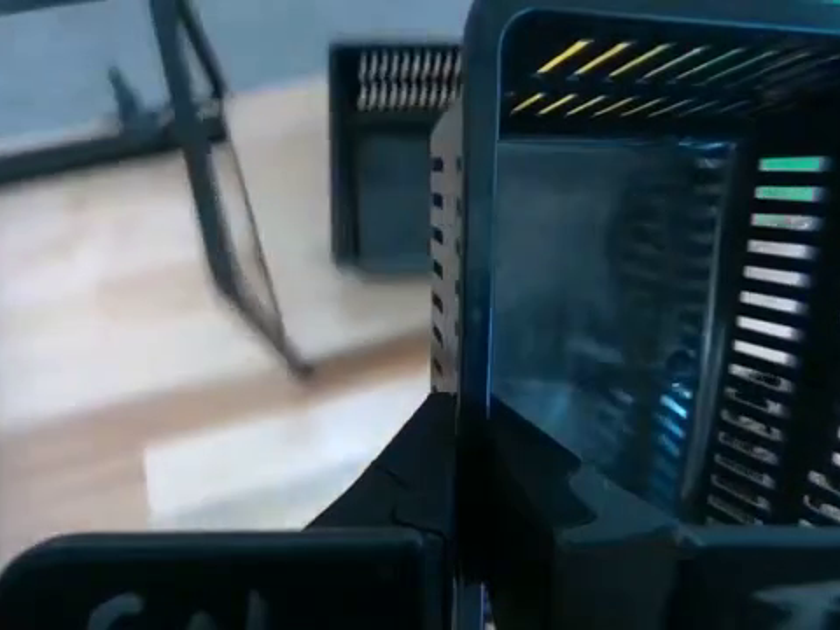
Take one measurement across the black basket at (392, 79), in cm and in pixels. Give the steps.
Physical span ≈ 14.3 cm
Opposite edges: (394, 44), (394, 273)
Apparent span = 273 - 44 = 229 px
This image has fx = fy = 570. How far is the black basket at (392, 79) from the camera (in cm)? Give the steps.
Distance from the camera = focal length × physical span / apparent span = 570 × 14.3 / 229 = 35.6 cm
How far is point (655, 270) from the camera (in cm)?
16.1
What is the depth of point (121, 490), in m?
0.357
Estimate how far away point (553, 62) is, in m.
0.097
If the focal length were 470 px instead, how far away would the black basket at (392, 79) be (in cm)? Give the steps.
Distance from the camera = focal length × physical span / apparent span = 470 × 14.3 / 229 = 29.3 cm
